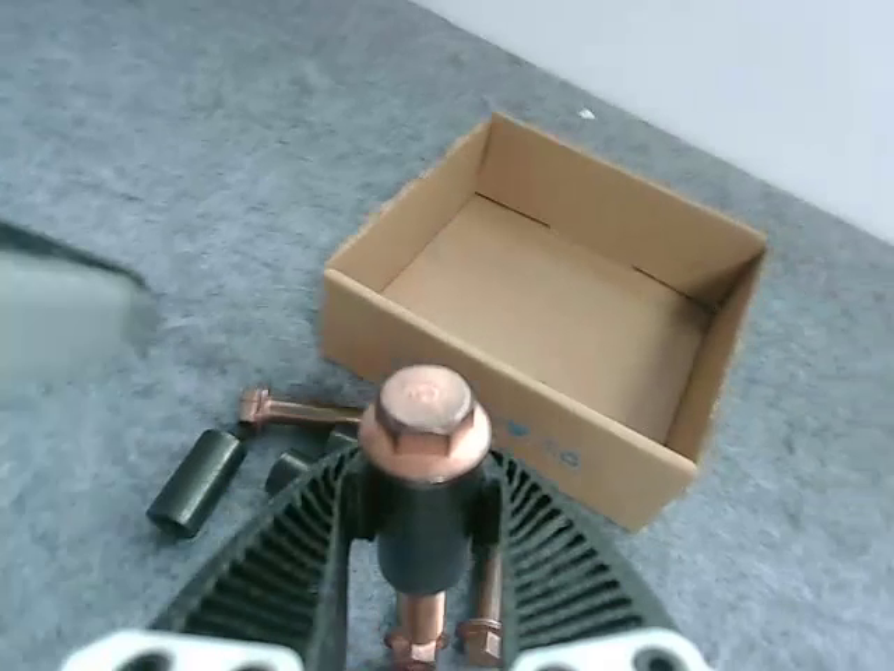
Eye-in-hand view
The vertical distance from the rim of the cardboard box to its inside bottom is 51 millimeters.
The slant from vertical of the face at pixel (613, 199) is 0 deg.
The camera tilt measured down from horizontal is 49 deg.
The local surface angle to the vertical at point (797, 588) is 90 deg.
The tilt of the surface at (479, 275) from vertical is 89 deg.
